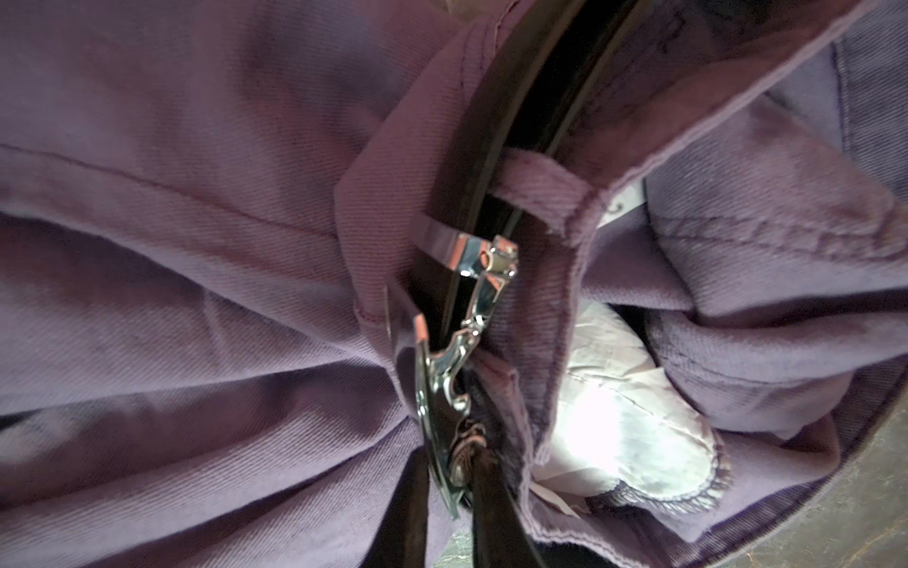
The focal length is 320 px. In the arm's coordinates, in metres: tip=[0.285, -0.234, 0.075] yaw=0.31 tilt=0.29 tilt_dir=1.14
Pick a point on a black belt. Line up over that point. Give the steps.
Black belt: pixel (471, 217)
Where the gripper would land: (451, 461)
Error right in the picture ≈ 0.004 m
Error up in the picture ≈ 0.067 m
Picture right, in the arm's axes = (cos(yaw), sin(yaw)) = (cos(0.31), sin(0.31)) = (0.952, 0.305)
Picture up, in the arm's axes = (-sin(yaw), cos(yaw)) = (-0.305, 0.952)
Move = error right × picture right + error up × picture up = 0.004 × (0.952, 0.305) + 0.067 × (-0.305, 0.952) = (-0.017, 0.065) m
Goal = tip + move = (0.285, -0.234) + (-0.017, 0.065) = (0.268, -0.169) m
Length of the move = √((-0.017)² + 0.065²) = 0.067 m
Lined up before moving (within 0.02 m)? 0.067 ≥ 0.02, so no
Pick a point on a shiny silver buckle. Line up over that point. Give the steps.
Shiny silver buckle: pixel (480, 259)
Where the gripper would land: (451, 461)
Error right in the picture ≈ 0.005 m
Error up in the picture ≈ 0.058 m
Picture right, in the arm's axes = (cos(yaw), sin(yaw)) = (cos(0.31), sin(0.31)) = (0.952, 0.305)
Picture up, in the arm's axes = (-sin(yaw), cos(yaw)) = (-0.305, 0.952)
Move = error right × picture right + error up × picture up = 0.005 × (0.952, 0.305) + 0.058 × (-0.305, 0.952) = (-0.013, 0.057) m
Goal = tip + move = (0.285, -0.234) + (-0.013, 0.057) = (0.272, -0.177) m
Length of the move = √((-0.013)² + 0.057²) = 0.058 m
Lined up before moving (within 0.02 m)? 0.058 ≥ 0.02, so no
